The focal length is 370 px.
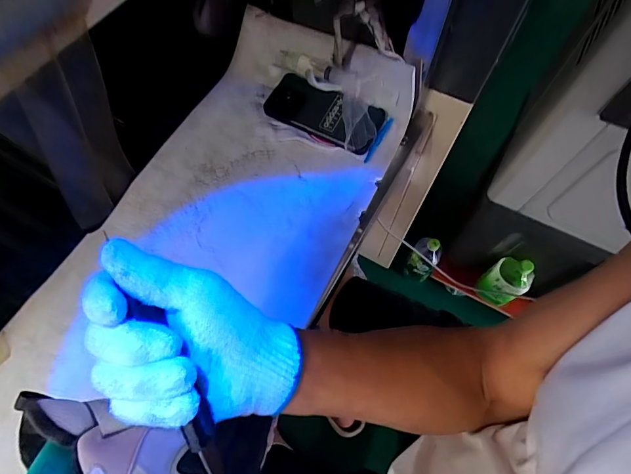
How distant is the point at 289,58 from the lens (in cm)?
56.6

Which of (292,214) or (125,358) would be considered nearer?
(125,358)

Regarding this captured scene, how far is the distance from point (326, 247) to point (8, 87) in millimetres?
348

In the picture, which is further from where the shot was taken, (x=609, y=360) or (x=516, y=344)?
(x=516, y=344)

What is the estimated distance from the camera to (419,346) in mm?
343

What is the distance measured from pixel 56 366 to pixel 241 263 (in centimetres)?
22.5

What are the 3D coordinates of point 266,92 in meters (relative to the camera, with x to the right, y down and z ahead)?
(-0.074, -0.219, 0.563)

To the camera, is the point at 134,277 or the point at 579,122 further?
the point at 579,122

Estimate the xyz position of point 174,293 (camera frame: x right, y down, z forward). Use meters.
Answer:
(-0.087, 0.035, 0.230)

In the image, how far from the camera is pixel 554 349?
281 mm

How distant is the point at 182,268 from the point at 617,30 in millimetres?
561

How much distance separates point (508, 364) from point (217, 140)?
0.45m

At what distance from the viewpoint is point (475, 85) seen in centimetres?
60.8

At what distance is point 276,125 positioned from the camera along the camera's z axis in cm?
53.8

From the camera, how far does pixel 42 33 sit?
1.068 feet

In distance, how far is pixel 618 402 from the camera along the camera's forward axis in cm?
19.7

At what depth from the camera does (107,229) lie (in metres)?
0.47

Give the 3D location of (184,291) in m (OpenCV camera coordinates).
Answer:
(-0.082, 0.034, 0.232)

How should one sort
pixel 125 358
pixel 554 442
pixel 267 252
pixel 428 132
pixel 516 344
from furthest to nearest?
pixel 428 132
pixel 267 252
pixel 516 344
pixel 554 442
pixel 125 358

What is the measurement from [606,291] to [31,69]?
1.609 ft

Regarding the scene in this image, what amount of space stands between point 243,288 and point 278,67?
34.4cm

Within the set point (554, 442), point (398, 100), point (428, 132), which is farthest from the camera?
point (428, 132)

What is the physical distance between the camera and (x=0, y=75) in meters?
0.31
